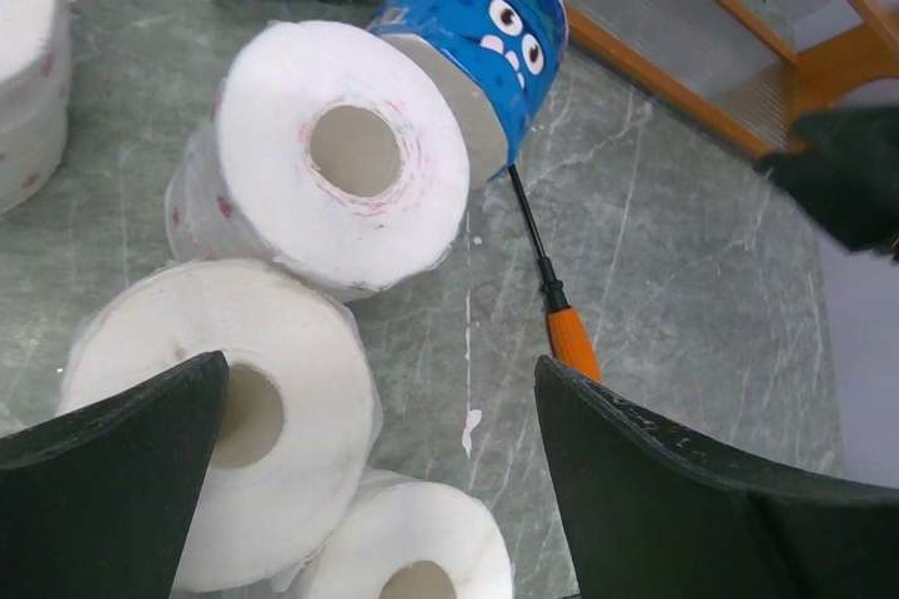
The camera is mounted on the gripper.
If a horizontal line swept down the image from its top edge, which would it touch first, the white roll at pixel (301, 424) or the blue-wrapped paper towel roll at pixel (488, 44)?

the blue-wrapped paper towel roll

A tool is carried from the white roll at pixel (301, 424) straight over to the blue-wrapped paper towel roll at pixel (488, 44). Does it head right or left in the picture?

right

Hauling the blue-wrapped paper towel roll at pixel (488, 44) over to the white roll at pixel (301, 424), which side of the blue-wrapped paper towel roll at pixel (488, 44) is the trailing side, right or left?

right

